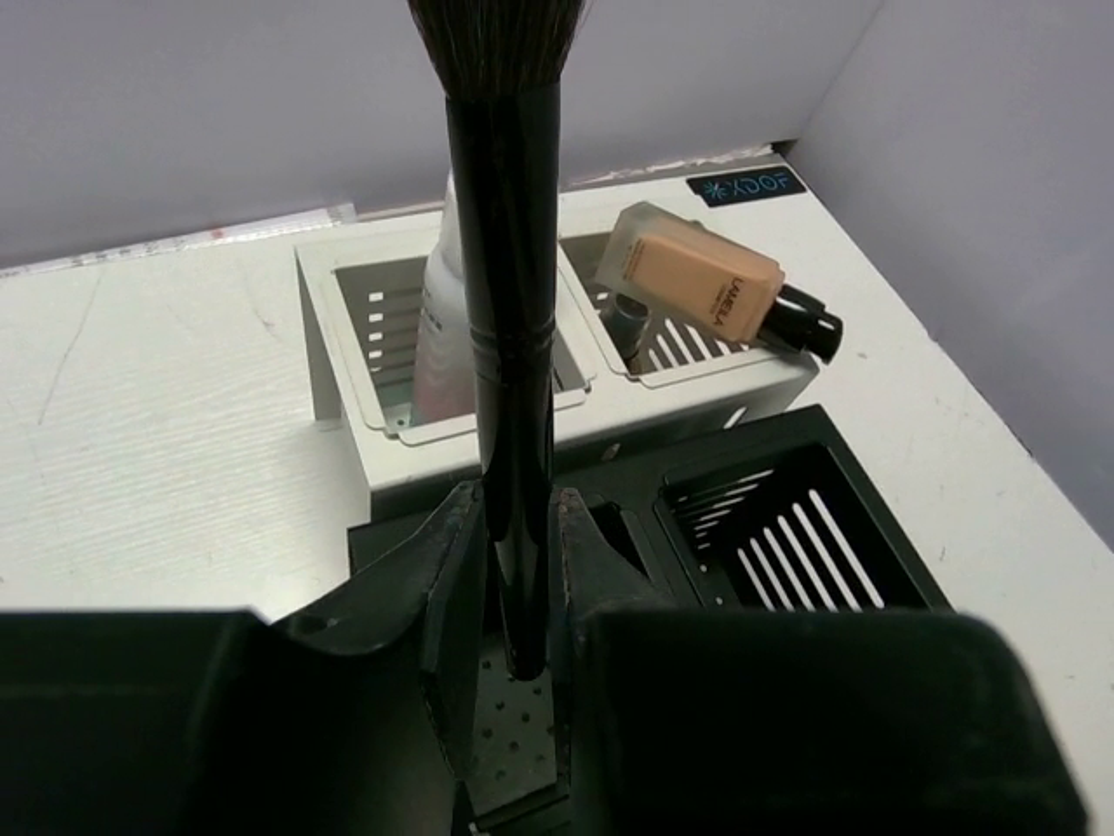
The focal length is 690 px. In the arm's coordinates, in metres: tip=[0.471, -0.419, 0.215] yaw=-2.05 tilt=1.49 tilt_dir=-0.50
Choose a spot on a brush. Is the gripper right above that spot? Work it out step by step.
Brush: at (496, 51)
Going straight down, the gripper lands at: (519, 501)
Gap right in the image ≈ -0.022 m
Gap up in the image ≈ 0.008 m
Image right, in the arm's axes = (cos(yaw), sin(yaw)) = (cos(-2.05), sin(-2.05)) = (-0.461, -0.887)
Image up, in the arm's axes = (-sin(yaw), cos(yaw)) = (0.887, -0.461)
Move = gap right · image right + gap up · image up = -0.022 · (-0.461, -0.887) + 0.008 · (0.887, -0.461) = (0.017, 0.016) m
Target = tip + move = (0.471, -0.419) + (0.017, 0.016) = (0.488, -0.403) m
Length of the move = √(0.017² + 0.016²) = 0.023 m
Lined up (within 0.02 m)? 0.023 ≥ 0.02, so no
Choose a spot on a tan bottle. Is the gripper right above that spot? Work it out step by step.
Tan bottle: at (690, 274)
Going straight down, the gripper lands at: (519, 501)
Gap right in the image ≈ 0.073 m
Gap up in the image ≈ 0.130 m
Image right, in the arm's axes = (cos(yaw), sin(yaw)) = (cos(-2.05), sin(-2.05)) = (-0.461, -0.887)
Image up, in the arm's axes = (-sin(yaw), cos(yaw)) = (0.887, -0.461)
Move = gap right · image right + gap up · image up = 0.073 · (-0.461, -0.887) + 0.130 · (0.887, -0.461) = (0.082, -0.125) m
Target = tip + move = (0.471, -0.419) + (0.082, -0.125) = (0.553, -0.544) m
Length of the move = √(0.082² + (-0.125)²) = 0.149 m
Lined up (within 0.02 m)? 0.149 ≥ 0.02, so no
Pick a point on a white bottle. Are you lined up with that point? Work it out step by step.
White bottle: at (442, 357)
Going straight down, the gripper lands at: (519, 501)
Gap right in the image ≈ -0.016 m
Gap up in the image ≈ 0.101 m
Image right, in the arm's axes = (cos(yaw), sin(yaw)) = (cos(-2.05), sin(-2.05)) = (-0.461, -0.887)
Image up, in the arm's axes = (-sin(yaw), cos(yaw)) = (0.887, -0.461)
Move = gap right · image right + gap up · image up = -0.016 · (-0.461, -0.887) + 0.101 · (0.887, -0.461) = (0.097, -0.032) m
Target = tip + move = (0.471, -0.419) + (0.097, -0.032) = (0.568, -0.451) m
Length of the move = √(0.097² + (-0.032)²) = 0.102 m
Lined up (within 0.02 m)? 0.102 ≥ 0.02, so no
